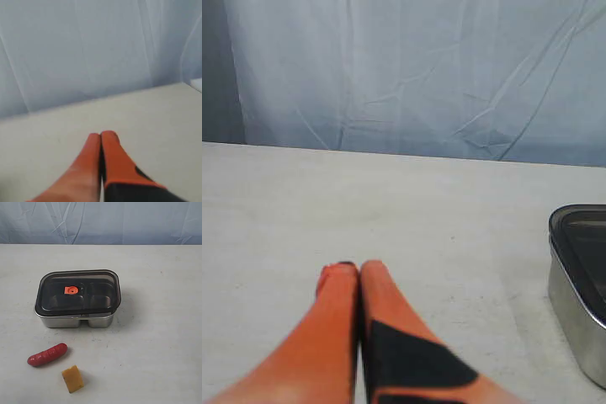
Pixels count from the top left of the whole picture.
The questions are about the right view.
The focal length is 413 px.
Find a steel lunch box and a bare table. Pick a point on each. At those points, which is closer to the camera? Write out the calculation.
Steel lunch box: pixel (581, 337), depth ≈ 32.2 cm
Bare table: pixel (237, 252), depth ≈ 45.3 cm
Depths: 32.2 < 45.3
Answer: steel lunch box
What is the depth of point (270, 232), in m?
0.490
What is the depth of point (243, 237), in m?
0.479
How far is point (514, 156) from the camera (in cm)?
74.5
